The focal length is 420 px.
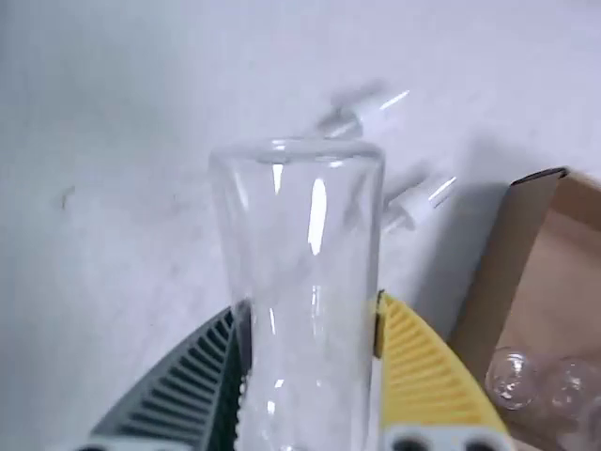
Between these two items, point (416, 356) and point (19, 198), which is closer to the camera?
point (416, 356)

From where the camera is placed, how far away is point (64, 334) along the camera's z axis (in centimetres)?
25.2

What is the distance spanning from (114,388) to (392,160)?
0.23 metres

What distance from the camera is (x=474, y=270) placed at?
285mm

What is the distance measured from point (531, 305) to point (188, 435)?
26.8 cm

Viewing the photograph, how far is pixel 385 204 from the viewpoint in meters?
0.28

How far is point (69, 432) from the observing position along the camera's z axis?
0.814 ft

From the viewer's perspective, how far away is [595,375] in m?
0.28

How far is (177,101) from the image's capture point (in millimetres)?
276

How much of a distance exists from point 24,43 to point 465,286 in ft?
1.07

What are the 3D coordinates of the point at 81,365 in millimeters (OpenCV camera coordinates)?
(-130, 80, 252)

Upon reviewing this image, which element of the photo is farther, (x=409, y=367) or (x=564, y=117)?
(x=564, y=117)

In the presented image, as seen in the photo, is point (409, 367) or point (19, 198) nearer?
point (409, 367)

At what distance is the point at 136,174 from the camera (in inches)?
10.57

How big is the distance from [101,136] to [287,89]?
123mm

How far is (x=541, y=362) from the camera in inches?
10.94

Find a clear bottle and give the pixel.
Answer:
[295, 216]

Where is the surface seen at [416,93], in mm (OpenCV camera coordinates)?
(79, -93, 293)
